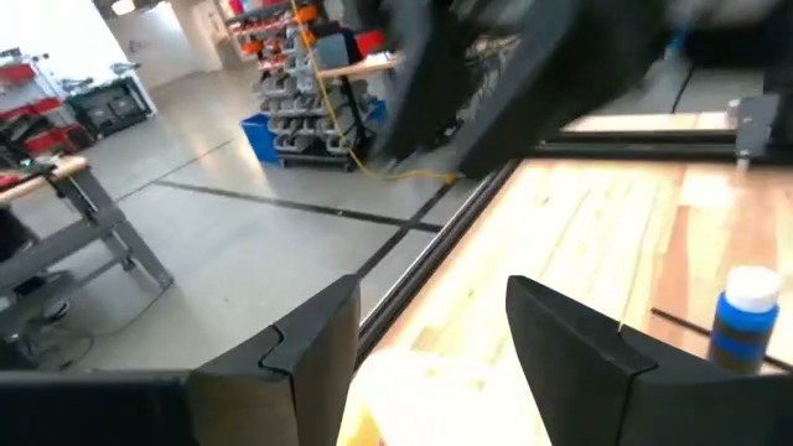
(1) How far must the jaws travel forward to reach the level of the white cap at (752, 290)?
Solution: I'd say 0.148 metres.
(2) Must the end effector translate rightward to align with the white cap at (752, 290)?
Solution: Yes
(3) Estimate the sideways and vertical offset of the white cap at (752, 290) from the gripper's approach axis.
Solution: It's 0.234 metres to the right and 0.080 metres down in the gripper's frame.
